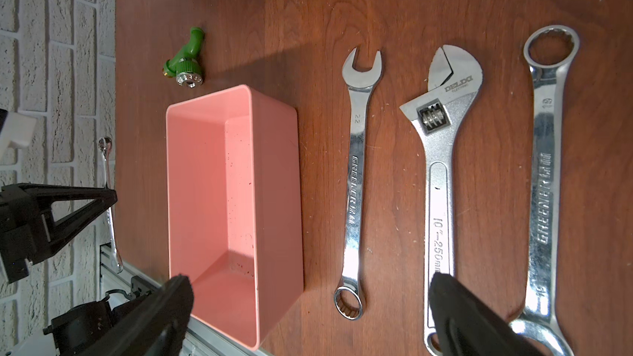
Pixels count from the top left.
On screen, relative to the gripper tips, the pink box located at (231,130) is higher.
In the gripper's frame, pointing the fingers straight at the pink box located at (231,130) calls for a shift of 0.127 metres left and 0.053 metres down.
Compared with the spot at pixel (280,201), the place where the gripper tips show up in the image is lower.
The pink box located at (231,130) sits 0.309 metres from the gripper's fingertips.
